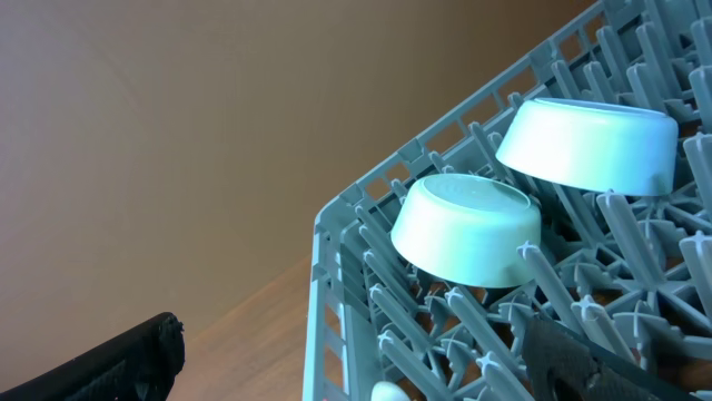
How far from the camera would you say the spot at (217,379) is?
about 53 cm
camera to the spot at (29,221) distance pls
about 62 cm
depth of the spot at (348,263)
about 43 cm
What's the z-distance of the spot at (124,263) from the camera?
about 66 cm
Is the spot at (138,354) less than 20 cm away from where the picture was taken? (yes/no)
yes
What's the z-distance of the spot at (158,56) from the camera?
about 54 cm
Quick one: depth of the spot at (481,55)?
about 57 cm
